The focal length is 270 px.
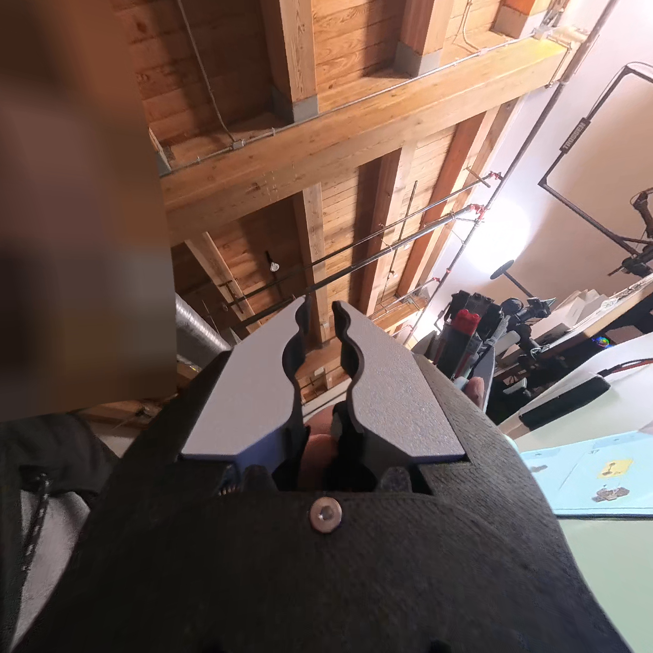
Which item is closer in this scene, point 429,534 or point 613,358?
point 429,534

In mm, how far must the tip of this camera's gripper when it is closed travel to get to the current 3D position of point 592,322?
1357

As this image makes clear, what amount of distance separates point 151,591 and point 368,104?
2.945 metres

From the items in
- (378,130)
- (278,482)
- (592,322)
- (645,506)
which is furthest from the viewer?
(378,130)

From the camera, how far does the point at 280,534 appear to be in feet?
0.156

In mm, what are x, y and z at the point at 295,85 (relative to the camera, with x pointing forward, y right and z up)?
(1967, -221, 1730)

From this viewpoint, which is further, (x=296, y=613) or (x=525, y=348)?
(x=525, y=348)

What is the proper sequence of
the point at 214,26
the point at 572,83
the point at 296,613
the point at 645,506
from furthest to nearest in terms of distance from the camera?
the point at 572,83 > the point at 214,26 > the point at 645,506 > the point at 296,613

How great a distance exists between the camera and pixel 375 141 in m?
2.242

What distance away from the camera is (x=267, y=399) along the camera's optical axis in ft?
0.255

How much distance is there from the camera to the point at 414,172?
385.3 cm

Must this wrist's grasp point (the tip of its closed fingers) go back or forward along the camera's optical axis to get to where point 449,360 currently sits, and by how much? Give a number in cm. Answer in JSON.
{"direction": "forward", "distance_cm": 9.5}

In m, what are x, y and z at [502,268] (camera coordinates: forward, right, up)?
(4.154, 2.668, 0.879)

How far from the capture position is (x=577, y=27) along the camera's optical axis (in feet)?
8.705

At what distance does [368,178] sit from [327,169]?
1506mm

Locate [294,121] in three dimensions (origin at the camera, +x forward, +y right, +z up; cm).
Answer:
(213.9, -24.8, 160.3)

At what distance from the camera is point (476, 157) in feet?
12.785

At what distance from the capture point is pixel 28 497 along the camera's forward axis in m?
0.170

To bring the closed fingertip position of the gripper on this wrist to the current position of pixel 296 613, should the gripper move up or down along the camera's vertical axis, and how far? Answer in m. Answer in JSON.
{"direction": "down", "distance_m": 0.056}

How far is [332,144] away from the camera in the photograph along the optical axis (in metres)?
2.074

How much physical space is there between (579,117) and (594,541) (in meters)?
4.462

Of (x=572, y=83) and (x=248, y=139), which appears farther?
(x=572, y=83)

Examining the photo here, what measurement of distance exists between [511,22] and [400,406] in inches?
167.14

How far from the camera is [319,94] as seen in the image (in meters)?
2.365

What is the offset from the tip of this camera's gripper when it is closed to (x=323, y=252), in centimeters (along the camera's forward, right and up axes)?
(357.9, -4.3, 98.8)

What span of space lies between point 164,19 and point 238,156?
0.754 m

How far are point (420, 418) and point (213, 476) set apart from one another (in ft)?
0.172
